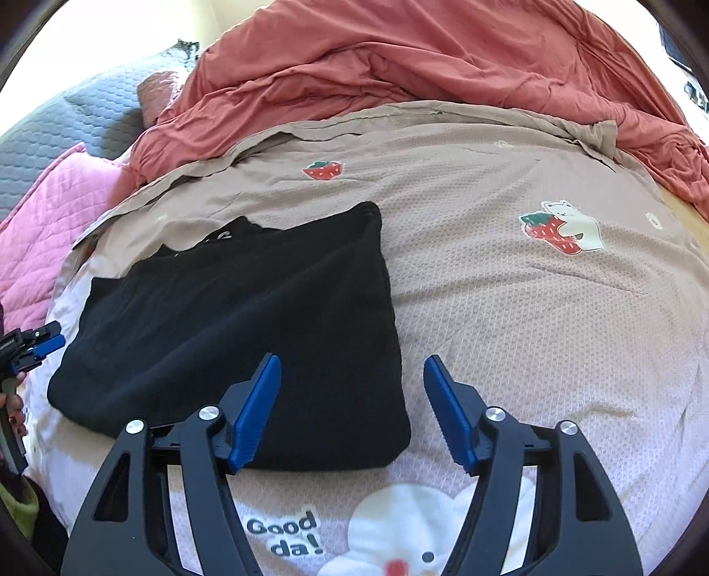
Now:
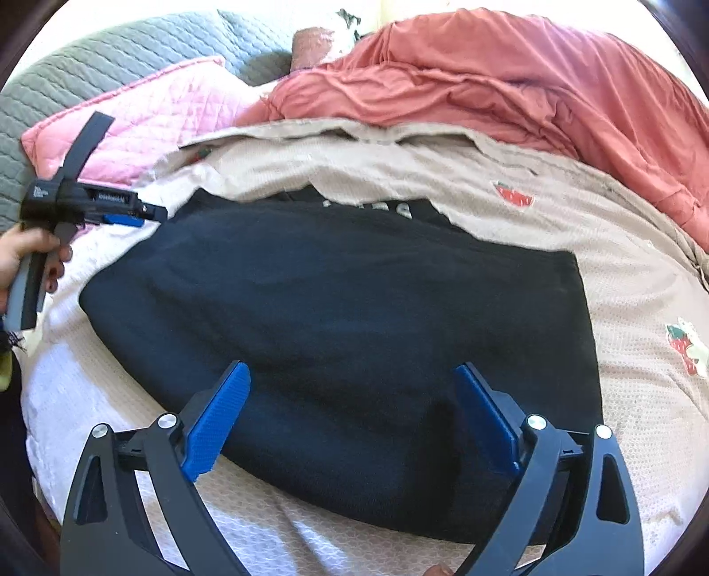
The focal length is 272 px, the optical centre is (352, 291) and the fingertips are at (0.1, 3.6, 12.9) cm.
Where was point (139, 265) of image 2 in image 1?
[76, 360]
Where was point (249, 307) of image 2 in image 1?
[141, 357]
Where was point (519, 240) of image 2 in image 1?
[327, 212]
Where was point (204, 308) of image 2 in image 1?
[118, 369]
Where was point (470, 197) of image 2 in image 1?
[284, 193]
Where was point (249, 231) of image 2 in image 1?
[131, 302]
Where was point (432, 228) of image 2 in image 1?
[248, 240]
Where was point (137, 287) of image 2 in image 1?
[81, 373]
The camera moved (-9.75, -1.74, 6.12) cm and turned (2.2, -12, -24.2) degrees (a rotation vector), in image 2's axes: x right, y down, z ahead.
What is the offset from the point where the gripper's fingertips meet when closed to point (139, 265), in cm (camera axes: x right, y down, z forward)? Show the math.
Match in image 1: (76, 360)
Lens distortion: too large to triangulate
Estimated depth ≈ 19.9 cm
Right of the camera ≈ -20.3 cm
Down from the camera ≈ -2.4 cm
From the fingertips = (right, down, depth) - fingertips = (-20.3, -2.4, 19.9) - (0.1, 3.6, 12.9) = (-20.4, -6.0, 7.0) cm
Between the fingers? no
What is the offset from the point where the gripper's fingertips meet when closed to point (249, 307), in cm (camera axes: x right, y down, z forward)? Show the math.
Match in image 1: (141, 357)
Lens distortion: too large to triangulate
Estimated depth ≈ 16.0 cm
Right of the camera ≈ -6.4 cm
Down from the camera ≈ 1.0 cm
From the fingertips = (right, down, depth) - fingertips = (-6.4, 1.0, 16.0) - (0.1, 3.6, 12.9) = (-6.5, -2.6, 3.1) cm
Between the fingers? no
